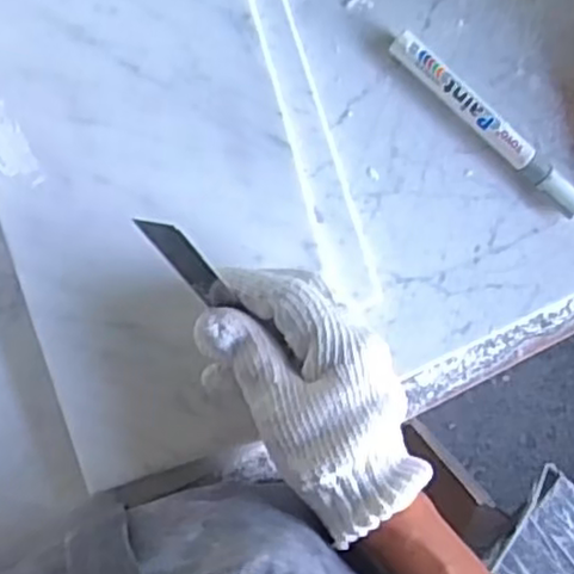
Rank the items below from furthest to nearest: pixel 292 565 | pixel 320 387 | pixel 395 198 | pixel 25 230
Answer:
pixel 395 198 → pixel 25 230 → pixel 320 387 → pixel 292 565

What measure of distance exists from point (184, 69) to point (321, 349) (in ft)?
0.545

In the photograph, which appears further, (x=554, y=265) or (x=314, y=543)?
(x=554, y=265)

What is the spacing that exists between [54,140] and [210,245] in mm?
92

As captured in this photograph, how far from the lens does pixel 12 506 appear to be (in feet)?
1.425

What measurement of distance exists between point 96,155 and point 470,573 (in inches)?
10.90

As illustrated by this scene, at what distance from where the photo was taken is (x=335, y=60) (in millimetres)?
455

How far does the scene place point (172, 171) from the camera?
425 millimetres

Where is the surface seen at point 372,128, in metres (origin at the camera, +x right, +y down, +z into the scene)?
(0.050, -0.090, 0.458)

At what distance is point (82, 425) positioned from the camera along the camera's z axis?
422mm

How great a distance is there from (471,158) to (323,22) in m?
0.114

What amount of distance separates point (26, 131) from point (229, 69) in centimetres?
10.6

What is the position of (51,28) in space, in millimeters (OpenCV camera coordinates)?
(-115, -128, 419)

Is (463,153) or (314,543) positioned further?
(463,153)

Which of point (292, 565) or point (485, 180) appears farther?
point (485, 180)

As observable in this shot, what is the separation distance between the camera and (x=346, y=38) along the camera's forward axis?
45.5cm

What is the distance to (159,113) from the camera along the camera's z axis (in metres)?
0.423

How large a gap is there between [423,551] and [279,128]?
228mm

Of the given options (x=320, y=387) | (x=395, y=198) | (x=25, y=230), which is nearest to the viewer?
(x=320, y=387)

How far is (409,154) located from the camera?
460mm

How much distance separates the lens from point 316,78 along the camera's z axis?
17.85 inches

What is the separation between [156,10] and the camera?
424 millimetres

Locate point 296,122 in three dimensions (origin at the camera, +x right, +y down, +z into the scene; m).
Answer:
(0.006, -0.088, 0.436)
